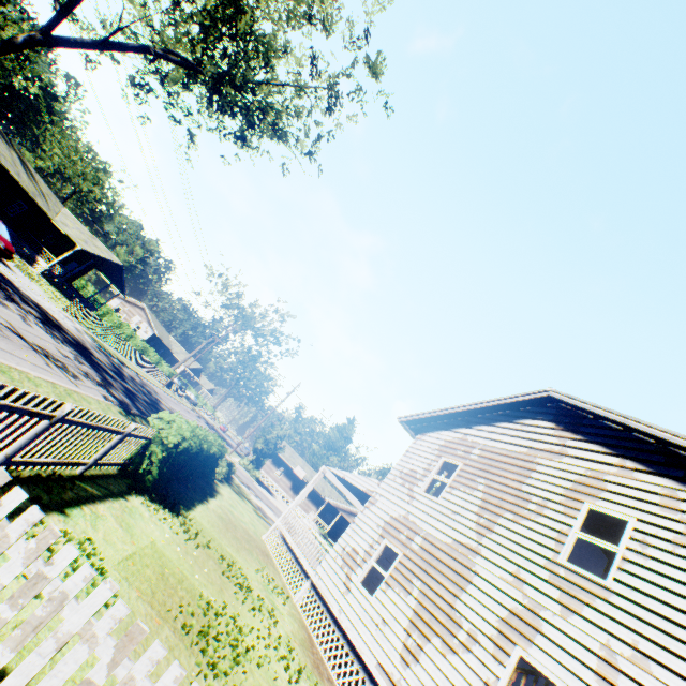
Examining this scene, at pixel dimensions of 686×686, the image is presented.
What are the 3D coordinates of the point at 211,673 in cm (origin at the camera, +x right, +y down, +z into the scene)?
(-197, 495, 514)

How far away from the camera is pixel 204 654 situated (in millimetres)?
5281

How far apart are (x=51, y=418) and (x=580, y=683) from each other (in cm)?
969

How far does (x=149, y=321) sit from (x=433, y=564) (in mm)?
64806

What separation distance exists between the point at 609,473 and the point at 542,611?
362 cm

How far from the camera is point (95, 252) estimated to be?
36.6 metres

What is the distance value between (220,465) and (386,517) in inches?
382

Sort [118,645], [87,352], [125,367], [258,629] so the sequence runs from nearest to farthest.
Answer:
1. [118,645]
2. [258,629]
3. [87,352]
4. [125,367]

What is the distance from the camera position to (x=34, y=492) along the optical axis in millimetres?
5250

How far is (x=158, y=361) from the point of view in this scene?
4859 centimetres

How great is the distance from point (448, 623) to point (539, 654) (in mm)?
2087

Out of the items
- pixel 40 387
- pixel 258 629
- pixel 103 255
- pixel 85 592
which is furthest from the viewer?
pixel 103 255

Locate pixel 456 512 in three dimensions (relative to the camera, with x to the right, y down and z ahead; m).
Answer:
(3.45, 5.18, 10.46)

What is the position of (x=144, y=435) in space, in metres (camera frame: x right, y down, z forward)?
(-4.77, 2.23, 8.23)

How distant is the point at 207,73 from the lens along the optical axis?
19.4 m

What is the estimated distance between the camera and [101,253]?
37.7 metres

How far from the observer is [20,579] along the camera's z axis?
3.80m

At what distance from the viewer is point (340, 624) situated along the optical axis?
10.1m

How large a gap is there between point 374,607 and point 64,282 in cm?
4278

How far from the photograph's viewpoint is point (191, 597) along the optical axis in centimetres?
648

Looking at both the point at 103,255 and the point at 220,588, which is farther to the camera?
the point at 103,255

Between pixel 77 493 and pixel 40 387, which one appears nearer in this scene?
pixel 77 493

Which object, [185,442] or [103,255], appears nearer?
[185,442]
